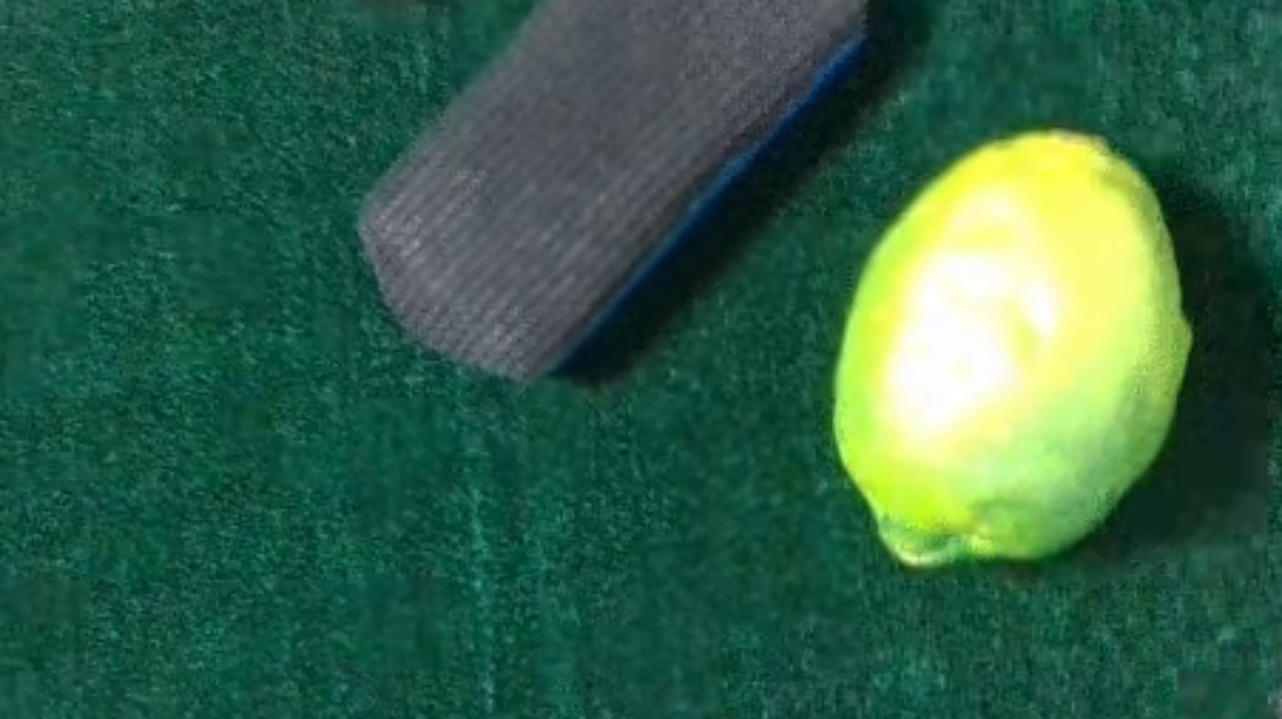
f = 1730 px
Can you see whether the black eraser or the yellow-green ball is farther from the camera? It would be the black eraser.
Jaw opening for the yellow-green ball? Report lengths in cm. Something like 6 centimetres.
